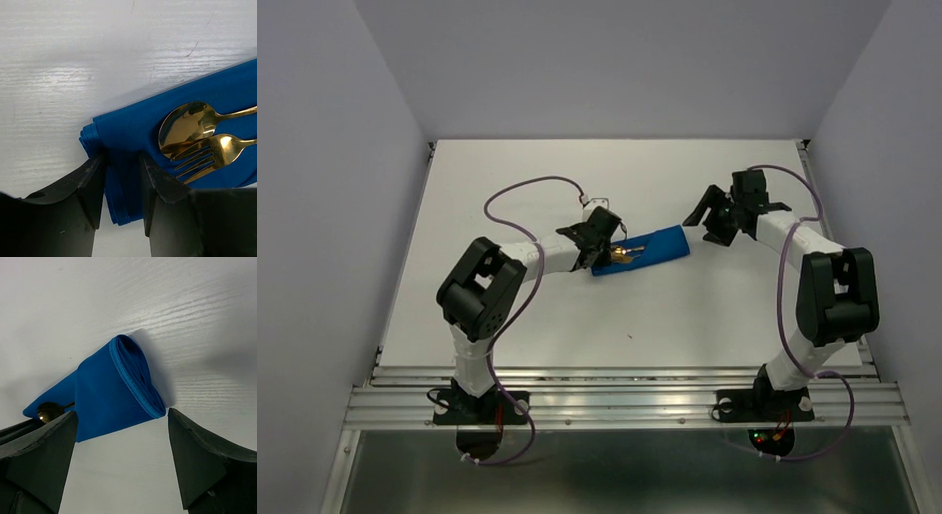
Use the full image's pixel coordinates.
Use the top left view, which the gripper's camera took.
* **distance from camera to the spot at pixel (44, 61):** 5.3 inches
* **depth at the case at pixel (128, 125):** 5.4 inches
* **the spot at pixel (117, 51) depth value:** 5.4 inches
* **sensor-to-spot at pixel (145, 26) distance:** 5.3 inches
* **the spot at pixel (233, 164) depth estimate:** 5.8 inches
* **depth of the spot at pixel (126, 67):** 5.5 inches
* **the case at pixel (128, 125)–the spot at pixel (233, 164) distance:** 3.1 inches
* **real distance the spot at pixel (126, 67) to the spot at pixel (44, 61):** 2.1 inches
